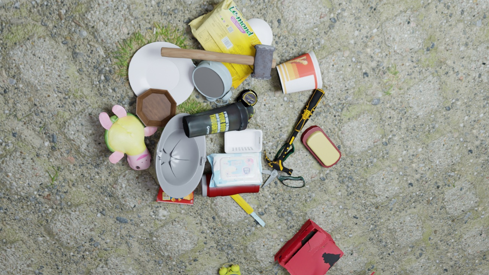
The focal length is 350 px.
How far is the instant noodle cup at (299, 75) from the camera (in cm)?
112.8
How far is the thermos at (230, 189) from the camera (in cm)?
122.5
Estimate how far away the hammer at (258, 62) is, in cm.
100.2
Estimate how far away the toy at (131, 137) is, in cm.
112.1
